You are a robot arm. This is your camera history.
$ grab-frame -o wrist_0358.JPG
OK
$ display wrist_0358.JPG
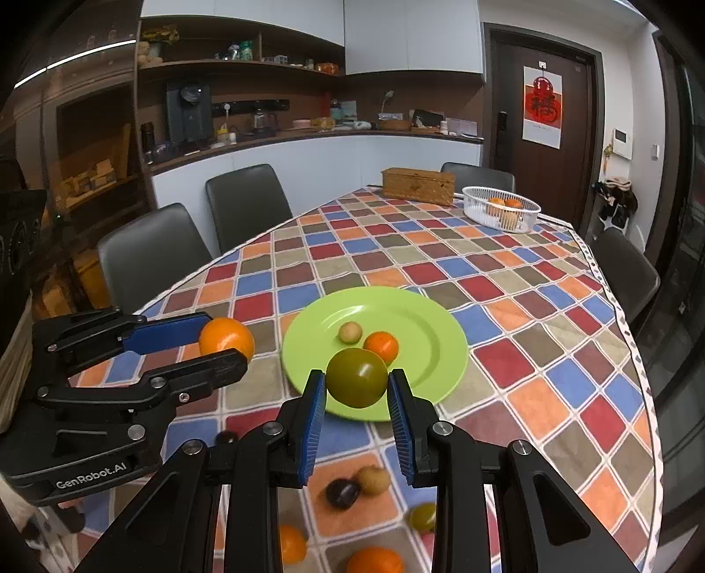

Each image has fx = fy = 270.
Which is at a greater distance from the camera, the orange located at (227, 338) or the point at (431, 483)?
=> the orange located at (227, 338)
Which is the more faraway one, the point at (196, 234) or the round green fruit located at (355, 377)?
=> the point at (196, 234)
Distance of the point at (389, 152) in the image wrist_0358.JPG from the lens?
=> 178.5 centimetres
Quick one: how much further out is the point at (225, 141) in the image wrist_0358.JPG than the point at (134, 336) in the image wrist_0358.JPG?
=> 108.2 centimetres
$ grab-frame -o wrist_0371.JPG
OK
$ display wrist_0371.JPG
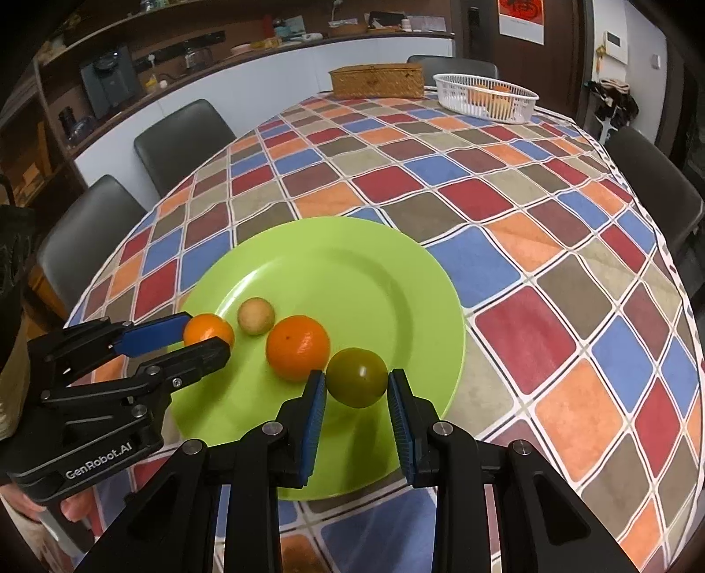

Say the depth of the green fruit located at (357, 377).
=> 11.4 centimetres
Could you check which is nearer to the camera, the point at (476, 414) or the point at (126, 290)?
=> the point at (476, 414)
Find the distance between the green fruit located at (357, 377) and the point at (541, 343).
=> 14.4 centimetres
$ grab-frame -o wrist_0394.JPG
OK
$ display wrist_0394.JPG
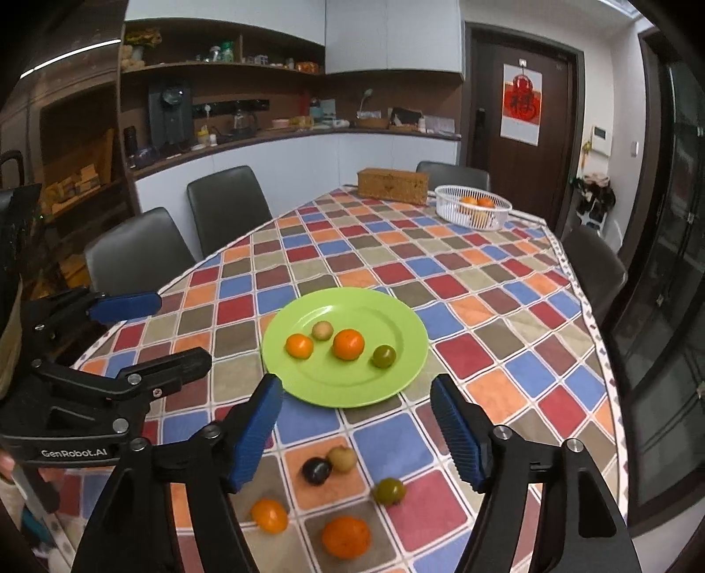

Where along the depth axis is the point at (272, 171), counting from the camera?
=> 133.5 centimetres
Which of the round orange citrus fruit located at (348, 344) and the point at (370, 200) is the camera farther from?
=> the point at (370, 200)
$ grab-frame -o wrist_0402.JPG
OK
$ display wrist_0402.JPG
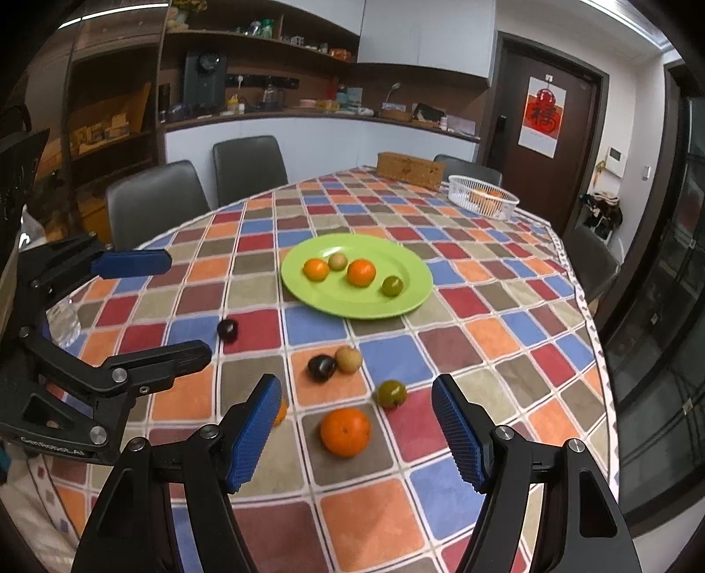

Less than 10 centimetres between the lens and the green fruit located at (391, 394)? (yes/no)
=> no
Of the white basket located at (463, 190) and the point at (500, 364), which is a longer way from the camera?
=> the white basket located at (463, 190)
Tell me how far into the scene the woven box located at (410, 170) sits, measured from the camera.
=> 92.5 centimetres
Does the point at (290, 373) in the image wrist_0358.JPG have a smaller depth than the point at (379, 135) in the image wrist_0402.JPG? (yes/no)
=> yes
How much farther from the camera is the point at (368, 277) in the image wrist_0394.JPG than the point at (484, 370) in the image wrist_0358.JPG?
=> 21.5 centimetres
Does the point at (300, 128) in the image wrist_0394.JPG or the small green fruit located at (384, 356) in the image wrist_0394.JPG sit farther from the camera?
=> the point at (300, 128) in the image wrist_0394.JPG
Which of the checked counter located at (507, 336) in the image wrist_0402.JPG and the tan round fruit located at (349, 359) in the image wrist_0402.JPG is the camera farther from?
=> the checked counter
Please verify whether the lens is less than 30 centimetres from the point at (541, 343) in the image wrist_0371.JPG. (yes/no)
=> yes
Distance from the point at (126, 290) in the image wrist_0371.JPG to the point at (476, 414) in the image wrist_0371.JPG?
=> 41.0 centimetres
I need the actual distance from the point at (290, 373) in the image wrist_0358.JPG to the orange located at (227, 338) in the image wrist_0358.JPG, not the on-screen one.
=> 15.7 centimetres
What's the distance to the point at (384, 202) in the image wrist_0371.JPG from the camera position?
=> 27.7 centimetres
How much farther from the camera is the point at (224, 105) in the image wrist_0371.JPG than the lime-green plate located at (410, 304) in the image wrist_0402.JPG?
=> 52.8 centimetres
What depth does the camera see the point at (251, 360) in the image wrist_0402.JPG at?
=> 26.9 centimetres
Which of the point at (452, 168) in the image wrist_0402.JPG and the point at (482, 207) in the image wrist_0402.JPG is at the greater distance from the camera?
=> the point at (452, 168) in the image wrist_0402.JPG
